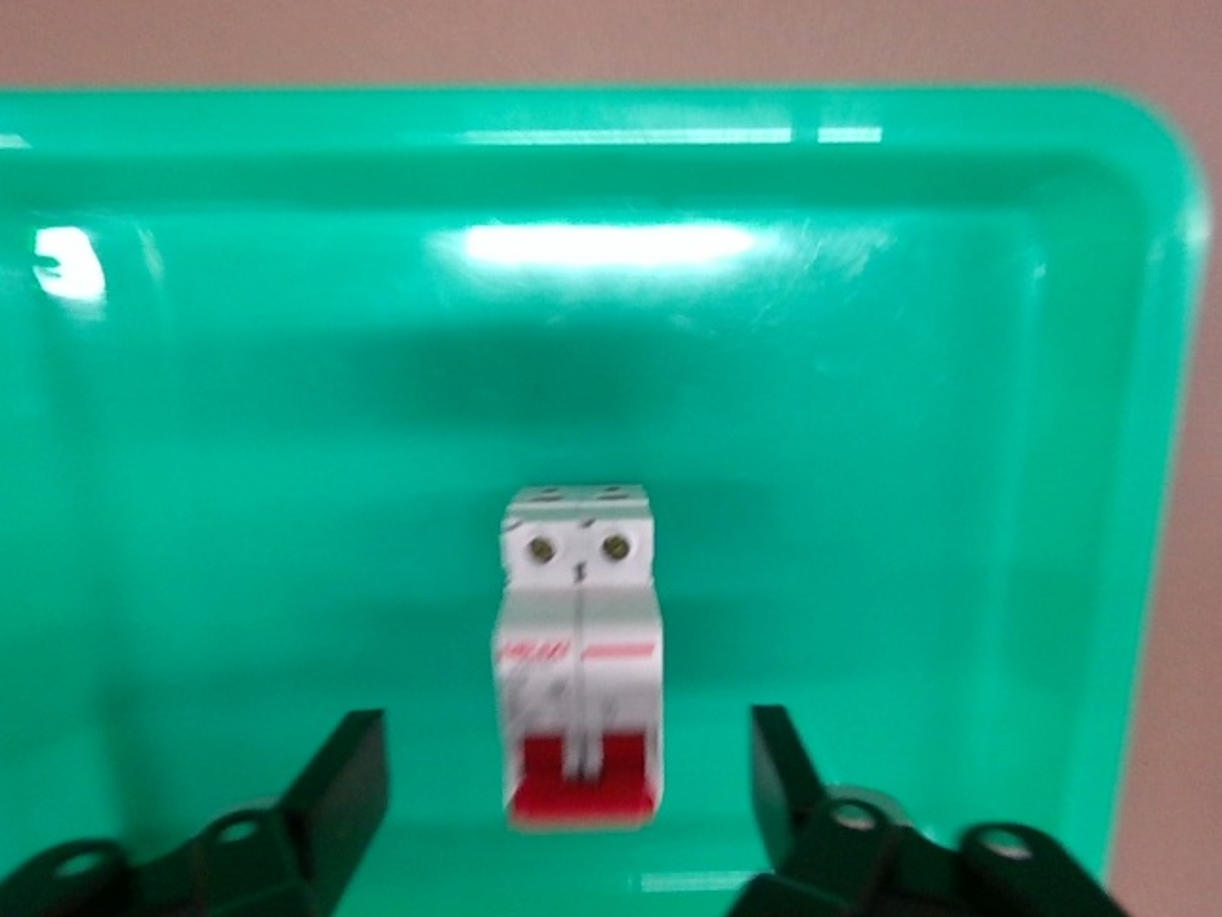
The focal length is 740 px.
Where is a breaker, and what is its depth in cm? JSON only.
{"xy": [577, 660], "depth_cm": 16.2}
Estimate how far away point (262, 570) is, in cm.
22.1
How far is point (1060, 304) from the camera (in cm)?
19.8
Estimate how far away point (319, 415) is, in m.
0.21
